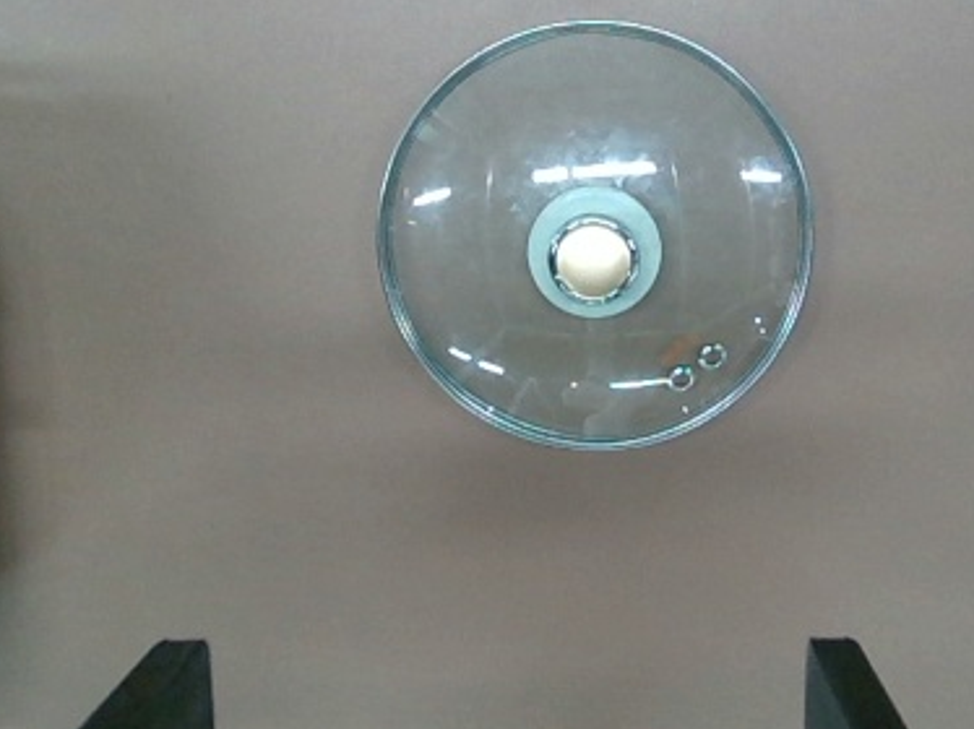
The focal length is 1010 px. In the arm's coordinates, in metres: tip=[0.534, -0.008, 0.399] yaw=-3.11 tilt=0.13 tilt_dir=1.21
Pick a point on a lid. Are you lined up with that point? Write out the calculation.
Lid: at (595, 230)
Going straight down, the gripper lands at: (590, 259)
Offset right in the image ≈ 0.002 m
Offset up in the image ≈ 0.014 m
Image right, in the arm's axes = (cos(yaw), sin(yaw)) = (cos(-3.11), sin(-3.11)) = (-1.000, -0.032)
Image up, in the arm's axes = (-sin(yaw), cos(yaw)) = (0.032, -1.000)
Move = offset right × image right + offset up × image up = 0.002 × (-1.000, -0.032) + 0.014 × (0.032, -1.000) = (-0.002, -0.014) m
New position = tip + move = (0.534, -0.008) + (-0.002, -0.014) = (0.532, -0.022) m
Distance to move = √((-0.002)² + (-0.014)²) = 0.014 m
Lined up (within 0.02 m)? 0.014 < 0.02, so yes
